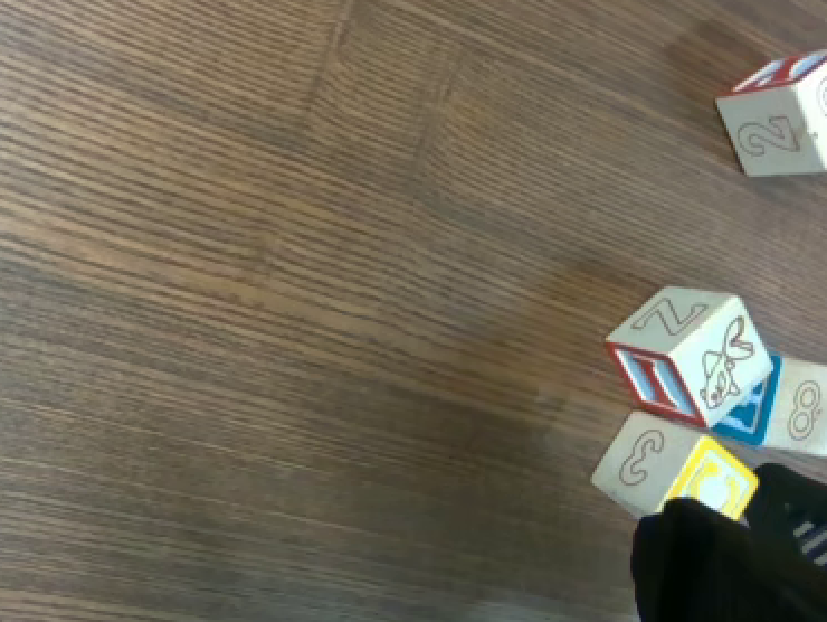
Scanning the photo from its left edge to its right, does the centre come after or before the block at x=687, y=345? Before.
If objects were handed over in order from the top of the image to the bottom, which of the block at x=687, y=345 or the cube at x=801, y=112 would be handed over first? The cube.
